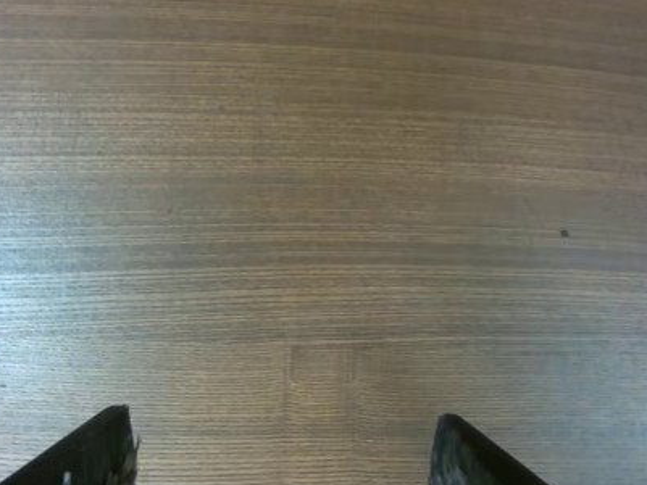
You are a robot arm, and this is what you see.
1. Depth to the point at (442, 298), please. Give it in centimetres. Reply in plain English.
From the viewpoint of this photo, the point at (442, 298) is 32.0 cm away.
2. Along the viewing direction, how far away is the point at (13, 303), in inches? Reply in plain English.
In camera coordinates, the point at (13, 303) has a depth of 10.9 in.
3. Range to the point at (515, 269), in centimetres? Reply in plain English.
The camera is separated from the point at (515, 269) by 33.0 cm.
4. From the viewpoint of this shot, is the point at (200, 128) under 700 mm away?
yes
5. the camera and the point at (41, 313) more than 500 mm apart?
no
